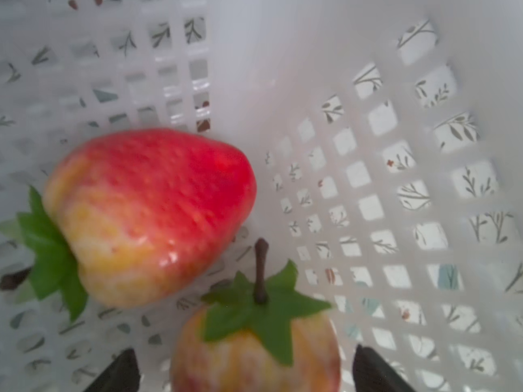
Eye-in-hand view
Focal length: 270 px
<question>Along the viewing direction, how far away is the strawberry located at <255, 385>? Give it in centimeters.</question>
<answer>Roughly 7.3 cm.</answer>
<question>How far apart sideways are the gripper tips and the strawberry located at <255, 385>, and in what direction? Give it in centimeters.</question>
<answer>0.3 cm to the right or so.</answer>
